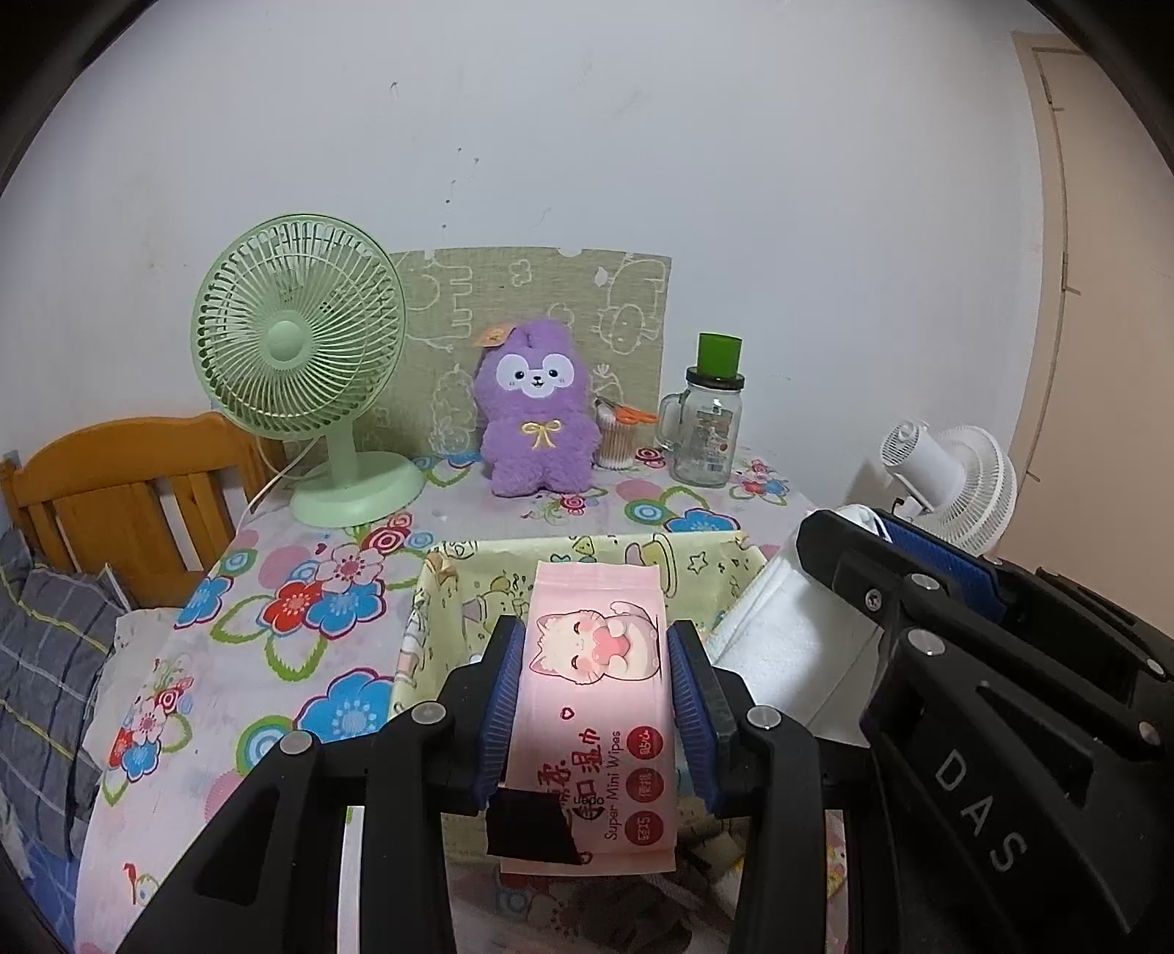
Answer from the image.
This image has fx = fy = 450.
Question: So to get the green fan at pixel <299, 312> to the purple plush, are we moving it closer to the camera or farther from the camera?
Answer: farther

Question: If the white fan at pixel <960, 478> is the reference, is the green fan at pixel <299, 312> farther from the camera or closer?
Answer: closer

Question: Imagine someone sliding the green fan at pixel <299, 312> over to the white fan at pixel <960, 478>. Right or left, in the image?
Answer: right

